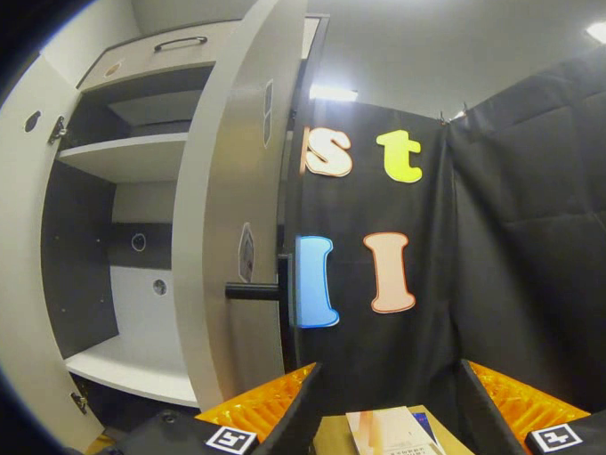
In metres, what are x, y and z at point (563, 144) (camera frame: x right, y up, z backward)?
(0.705, 0.299, -0.513)

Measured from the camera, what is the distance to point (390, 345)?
88.7 centimetres

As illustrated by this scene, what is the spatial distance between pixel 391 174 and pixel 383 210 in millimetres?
176

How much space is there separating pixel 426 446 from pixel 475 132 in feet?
4.035

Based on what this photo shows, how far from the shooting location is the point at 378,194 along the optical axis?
1020 millimetres

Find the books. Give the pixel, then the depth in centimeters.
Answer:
(396, 442), 45.0 centimeters

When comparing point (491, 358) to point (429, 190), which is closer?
point (491, 358)

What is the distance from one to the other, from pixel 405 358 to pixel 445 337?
7.47 inches

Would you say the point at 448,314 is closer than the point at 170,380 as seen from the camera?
No

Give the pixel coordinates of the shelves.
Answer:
(125,154)

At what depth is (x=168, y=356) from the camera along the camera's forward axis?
561 mm

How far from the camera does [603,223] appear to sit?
384 mm

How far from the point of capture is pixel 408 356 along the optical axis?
88.9 cm

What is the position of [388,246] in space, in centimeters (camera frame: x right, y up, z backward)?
(30.4, -7.6, -97.3)

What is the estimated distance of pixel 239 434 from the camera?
0.233 feet

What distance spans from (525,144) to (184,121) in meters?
1.026

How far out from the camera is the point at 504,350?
656 mm

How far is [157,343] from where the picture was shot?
25.20 inches

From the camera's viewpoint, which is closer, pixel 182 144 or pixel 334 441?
pixel 182 144
